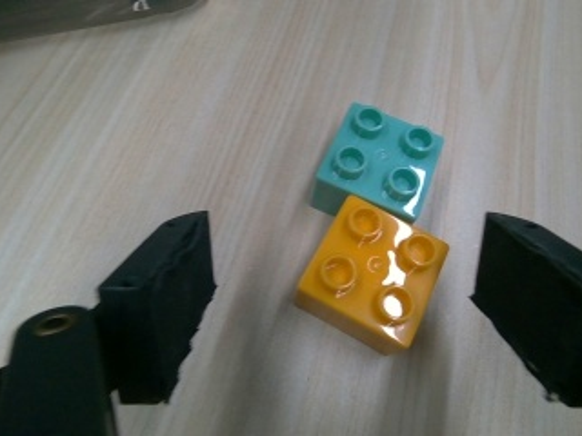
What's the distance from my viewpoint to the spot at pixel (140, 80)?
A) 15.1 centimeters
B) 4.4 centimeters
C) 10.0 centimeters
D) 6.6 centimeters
A)

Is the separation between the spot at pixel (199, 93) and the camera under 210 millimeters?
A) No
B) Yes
B)

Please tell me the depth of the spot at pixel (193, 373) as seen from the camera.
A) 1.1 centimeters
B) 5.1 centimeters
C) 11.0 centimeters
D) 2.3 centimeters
C)

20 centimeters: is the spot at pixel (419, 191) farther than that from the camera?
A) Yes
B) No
B)

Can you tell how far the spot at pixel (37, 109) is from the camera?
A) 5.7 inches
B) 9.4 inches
A)

